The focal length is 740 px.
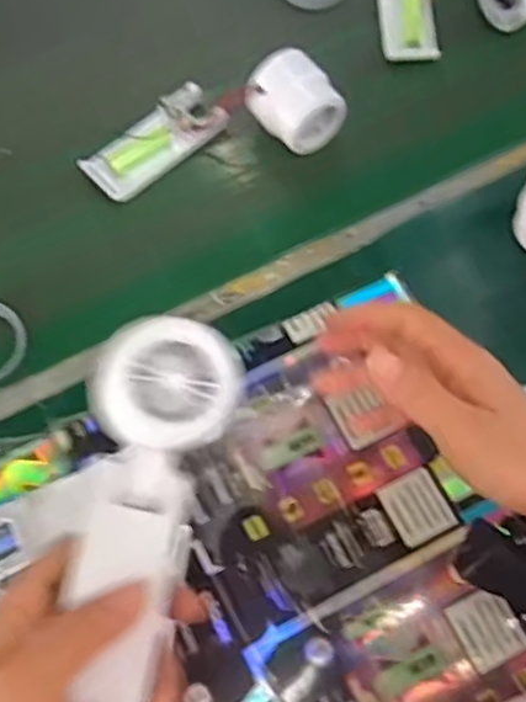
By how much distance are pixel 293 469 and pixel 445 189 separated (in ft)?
0.768

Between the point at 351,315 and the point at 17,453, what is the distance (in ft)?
0.738

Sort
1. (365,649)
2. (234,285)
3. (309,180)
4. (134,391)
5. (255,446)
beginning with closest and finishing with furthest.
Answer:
1. (134,391)
2. (365,649)
3. (255,446)
4. (234,285)
5. (309,180)

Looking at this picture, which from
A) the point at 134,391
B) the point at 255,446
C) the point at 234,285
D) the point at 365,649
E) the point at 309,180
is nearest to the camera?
the point at 134,391

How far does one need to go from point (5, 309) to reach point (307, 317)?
0.649 ft

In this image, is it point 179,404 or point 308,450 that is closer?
point 179,404

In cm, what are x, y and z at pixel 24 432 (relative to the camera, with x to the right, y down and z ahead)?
(-14.8, 5.1, 46.6)

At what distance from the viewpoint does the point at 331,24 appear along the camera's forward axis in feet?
1.983

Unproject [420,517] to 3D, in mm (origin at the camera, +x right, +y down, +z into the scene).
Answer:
(96, 101, 441)

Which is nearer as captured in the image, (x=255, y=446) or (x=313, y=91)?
(x=255, y=446)

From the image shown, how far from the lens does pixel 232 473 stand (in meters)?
0.457

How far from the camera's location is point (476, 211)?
509mm

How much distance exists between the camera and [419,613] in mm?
415

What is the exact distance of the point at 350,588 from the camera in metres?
0.427

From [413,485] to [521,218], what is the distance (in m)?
0.194

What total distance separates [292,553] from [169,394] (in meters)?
0.165

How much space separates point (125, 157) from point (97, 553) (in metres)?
0.321

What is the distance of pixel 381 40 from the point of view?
59.0 cm

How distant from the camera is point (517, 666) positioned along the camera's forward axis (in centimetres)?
40.5

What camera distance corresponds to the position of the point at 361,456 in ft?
1.509

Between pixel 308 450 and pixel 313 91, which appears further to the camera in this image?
pixel 313 91

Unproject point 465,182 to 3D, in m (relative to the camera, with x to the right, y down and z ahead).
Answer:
(0.145, -0.120, 0.531)

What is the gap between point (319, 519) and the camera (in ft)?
1.455
